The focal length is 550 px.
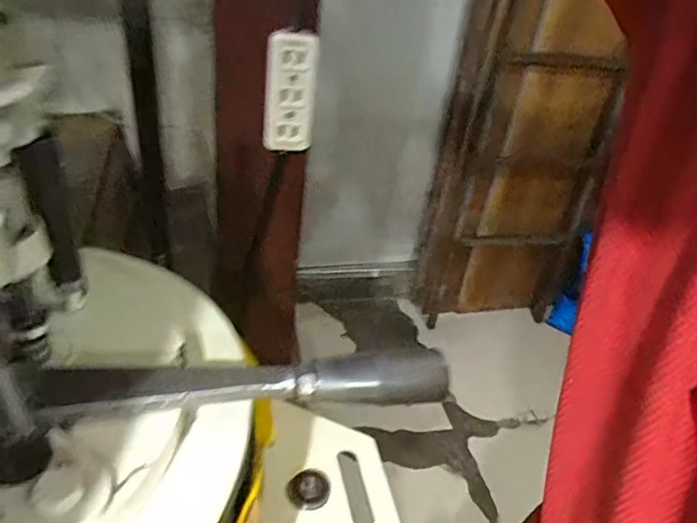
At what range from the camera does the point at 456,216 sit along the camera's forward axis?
176.9 cm

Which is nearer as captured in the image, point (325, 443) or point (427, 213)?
point (325, 443)

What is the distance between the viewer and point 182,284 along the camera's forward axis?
471 millimetres

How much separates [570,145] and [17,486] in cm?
180.9

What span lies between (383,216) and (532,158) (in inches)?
20.86

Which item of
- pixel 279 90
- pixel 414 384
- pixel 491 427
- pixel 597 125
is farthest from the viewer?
pixel 597 125

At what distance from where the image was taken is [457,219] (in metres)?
1.770

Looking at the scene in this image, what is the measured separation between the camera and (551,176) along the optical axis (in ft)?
5.945

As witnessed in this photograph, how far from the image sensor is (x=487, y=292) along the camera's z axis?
1.920 metres

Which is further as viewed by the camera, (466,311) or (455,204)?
(466,311)

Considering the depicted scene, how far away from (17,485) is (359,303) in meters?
1.674

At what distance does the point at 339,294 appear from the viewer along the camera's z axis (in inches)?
75.73

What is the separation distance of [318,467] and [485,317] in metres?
1.580

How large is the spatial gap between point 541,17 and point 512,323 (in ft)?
3.394

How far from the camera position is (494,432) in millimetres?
1581

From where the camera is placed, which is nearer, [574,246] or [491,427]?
[491,427]

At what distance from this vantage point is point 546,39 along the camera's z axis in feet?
4.972

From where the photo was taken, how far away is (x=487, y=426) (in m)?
1.576

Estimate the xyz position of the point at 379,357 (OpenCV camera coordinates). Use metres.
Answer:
(0.021, 0.064, 0.366)

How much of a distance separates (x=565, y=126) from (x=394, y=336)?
884 millimetres

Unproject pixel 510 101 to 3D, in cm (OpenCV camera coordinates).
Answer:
(46.3, -45.9, 158.0)

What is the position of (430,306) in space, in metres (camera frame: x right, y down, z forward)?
(0.295, 0.161, 1.992)

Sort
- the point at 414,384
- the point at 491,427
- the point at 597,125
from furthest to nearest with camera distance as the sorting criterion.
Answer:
1. the point at 597,125
2. the point at 491,427
3. the point at 414,384
